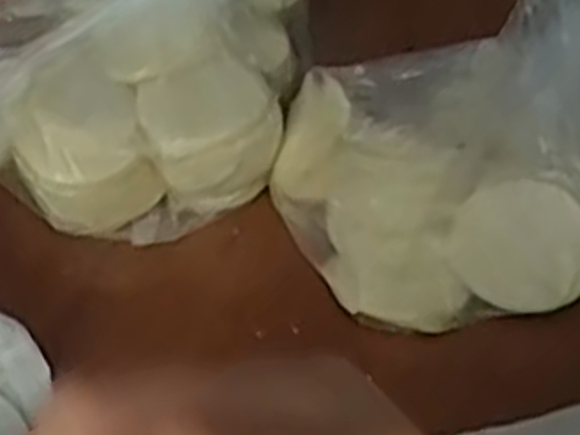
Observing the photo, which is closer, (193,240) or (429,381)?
(429,381)

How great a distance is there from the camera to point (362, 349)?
1.243 ft

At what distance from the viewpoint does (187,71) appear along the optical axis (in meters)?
0.407

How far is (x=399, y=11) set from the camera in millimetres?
553

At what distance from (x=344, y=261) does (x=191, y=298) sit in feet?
0.202

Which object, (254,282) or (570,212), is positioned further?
(254,282)

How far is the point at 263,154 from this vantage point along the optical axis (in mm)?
408

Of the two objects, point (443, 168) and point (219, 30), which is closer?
point (443, 168)

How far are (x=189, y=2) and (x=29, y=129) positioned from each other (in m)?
0.078

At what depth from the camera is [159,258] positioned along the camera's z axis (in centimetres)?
42.0

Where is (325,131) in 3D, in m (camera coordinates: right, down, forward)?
(0.013, -0.032, 0.410)

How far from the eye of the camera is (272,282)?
0.405 meters

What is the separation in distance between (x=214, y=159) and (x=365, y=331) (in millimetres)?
83

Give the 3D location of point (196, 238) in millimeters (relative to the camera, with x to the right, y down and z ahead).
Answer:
(-35, 8, 423)

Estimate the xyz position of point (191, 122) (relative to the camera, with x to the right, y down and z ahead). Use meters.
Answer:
(-0.035, -0.034, 0.396)

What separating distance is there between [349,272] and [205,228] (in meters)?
0.068

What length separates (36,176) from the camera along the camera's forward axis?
1.349 ft

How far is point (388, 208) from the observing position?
0.382m

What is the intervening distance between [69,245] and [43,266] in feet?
0.042

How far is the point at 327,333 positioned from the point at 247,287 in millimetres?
41

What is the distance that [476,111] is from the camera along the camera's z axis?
1.385 feet
